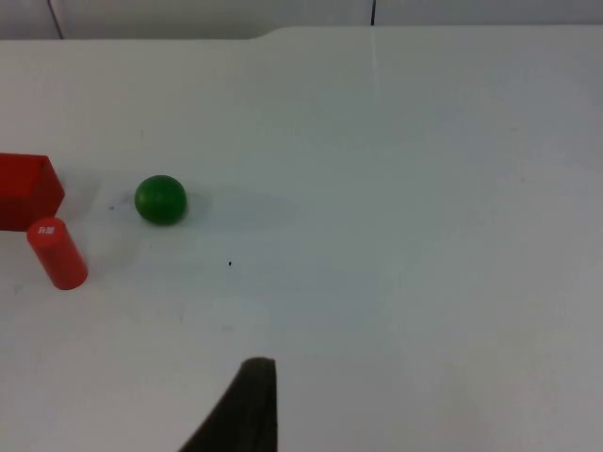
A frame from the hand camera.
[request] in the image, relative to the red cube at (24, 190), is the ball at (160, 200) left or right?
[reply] right
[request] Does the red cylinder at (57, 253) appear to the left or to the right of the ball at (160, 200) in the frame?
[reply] left
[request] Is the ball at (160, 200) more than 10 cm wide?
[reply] nope
